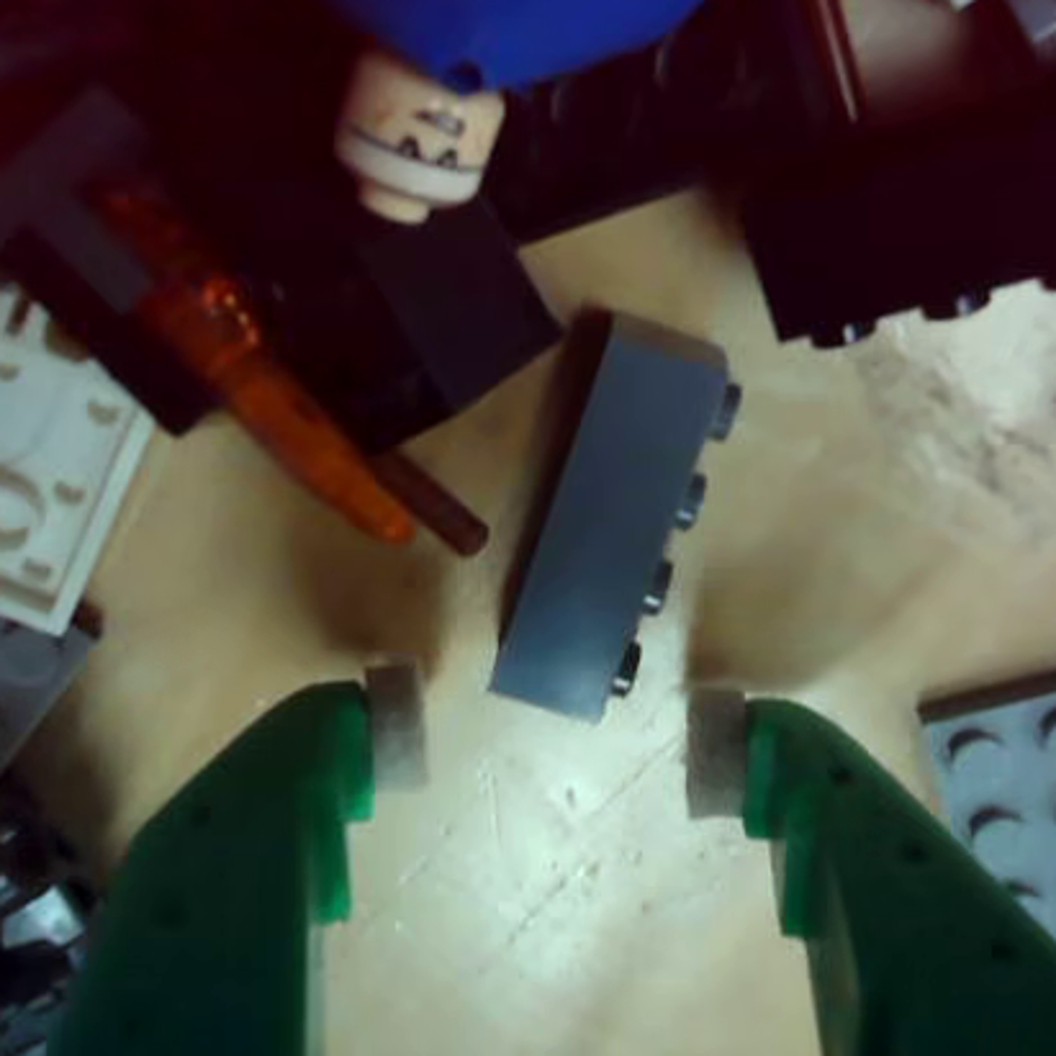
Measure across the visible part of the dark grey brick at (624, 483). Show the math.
Physical size ≈ 5.3 cm
Edge pixels: (565, 714), (664, 328)
Size in the image = √((664 - 565)² + (714 - 328)²) = 398 px
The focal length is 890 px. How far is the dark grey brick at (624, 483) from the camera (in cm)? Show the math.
Distance = focal length × physical size / size in the image = 890 × 5.3 / 398 = 11.9 cm
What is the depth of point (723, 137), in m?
0.098
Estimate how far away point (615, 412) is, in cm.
11.0
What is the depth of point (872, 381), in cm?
11.7
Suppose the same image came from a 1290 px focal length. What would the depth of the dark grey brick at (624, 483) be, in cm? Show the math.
Distance = focal length × physical size / size in the image = 1290 × 5.3 / 398 = 17.2 cm
